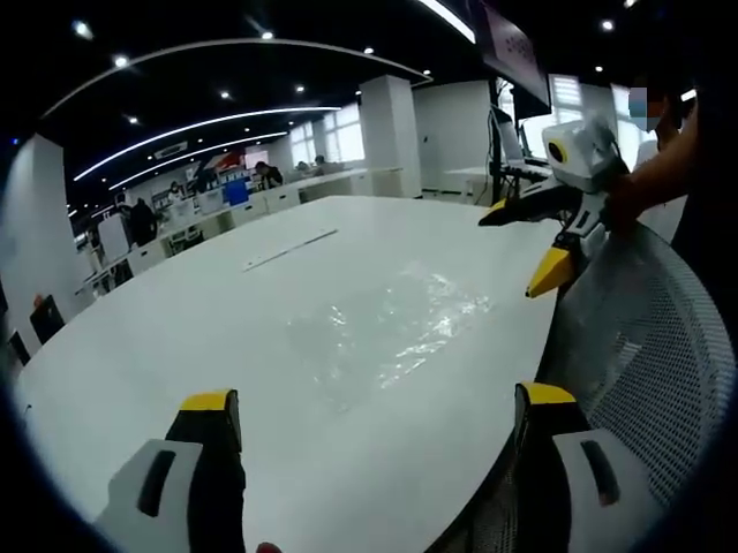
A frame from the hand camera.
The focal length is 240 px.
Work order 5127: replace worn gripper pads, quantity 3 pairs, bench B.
Q: what is distance of pixel (x=370, y=214) to the camera
In mm, please. Digits only.
A: 844
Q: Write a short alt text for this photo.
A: A wide-angle view from a gripper over a white table with clear plastic on it, in an open office.
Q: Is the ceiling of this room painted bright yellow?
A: No, the ceiling is dark.
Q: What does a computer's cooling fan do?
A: It moves air through the computer to carry heat away from its parts.
Q: How far is the white table at (x=231, y=333) from where the picture was taken? In mm, please. Digits only.
A: 326
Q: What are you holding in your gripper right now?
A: Nothing, the gripper is empty.
Q: Work out how far the zip bag at (x=386, y=323) is from the camera's viewpoint. In mm, please. Digits only.
A: 318
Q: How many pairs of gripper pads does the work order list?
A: 3 pairs
